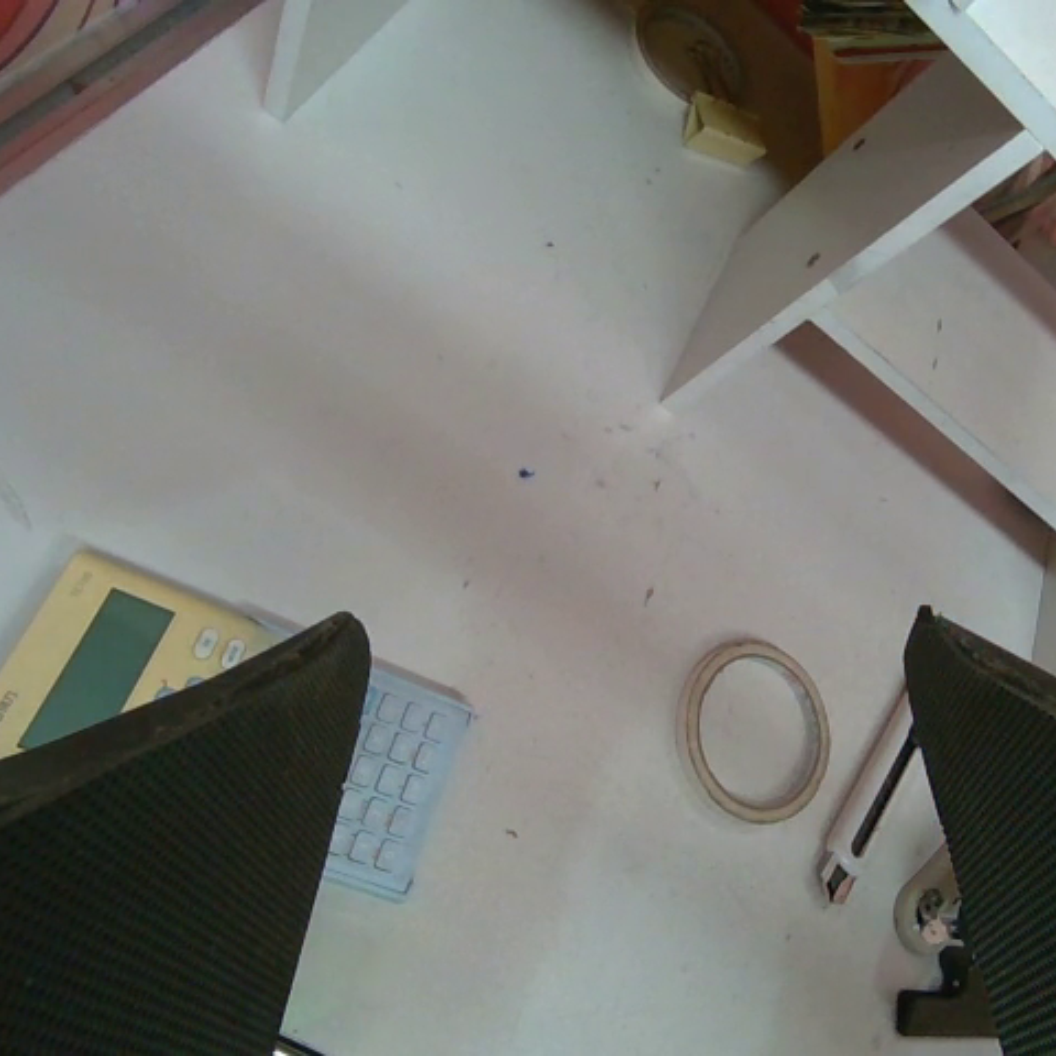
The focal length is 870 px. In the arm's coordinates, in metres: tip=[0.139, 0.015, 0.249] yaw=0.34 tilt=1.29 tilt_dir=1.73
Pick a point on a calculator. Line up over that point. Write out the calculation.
Calculator: pixel (95, 672)
Where the gripper would land: (326, 757)
Error right in the picture ≈ -0.084 m
Error up in the picture ≈ 0.023 m
Picture right, in the arm's axes = (cos(yaw), sin(yaw)) = (cos(0.34), sin(0.34)) = (0.943, 0.333)
Picture up, in the arm's axes = (-sin(yaw), cos(yaw)) = (-0.333, 0.943)
Move = error right × picture right + error up × picture up = -0.084 × (0.943, 0.333) + 0.023 × (-0.333, 0.943) = (-0.087, -0.006) m
Target = tip + move = (0.139, 0.015) + (-0.087, -0.006) = (0.052, 0.009) m
Distance to move = √((-0.087)² + (-0.006)²) = 0.087 m
Lined up already (within 0.02 m)? 0.087 ≥ 0.02, so no
